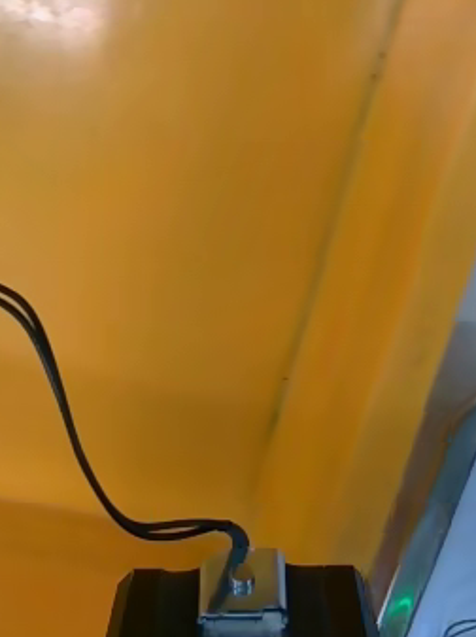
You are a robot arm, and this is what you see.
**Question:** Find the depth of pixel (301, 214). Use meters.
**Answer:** 0.239 m

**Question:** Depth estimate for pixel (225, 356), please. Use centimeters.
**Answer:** 25.5 cm

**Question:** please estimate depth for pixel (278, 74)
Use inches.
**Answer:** 8.7 in

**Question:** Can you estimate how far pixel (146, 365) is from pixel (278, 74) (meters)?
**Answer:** 0.105 m

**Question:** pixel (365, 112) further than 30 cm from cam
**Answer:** No

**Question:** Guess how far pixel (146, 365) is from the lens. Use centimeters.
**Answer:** 25.4 cm

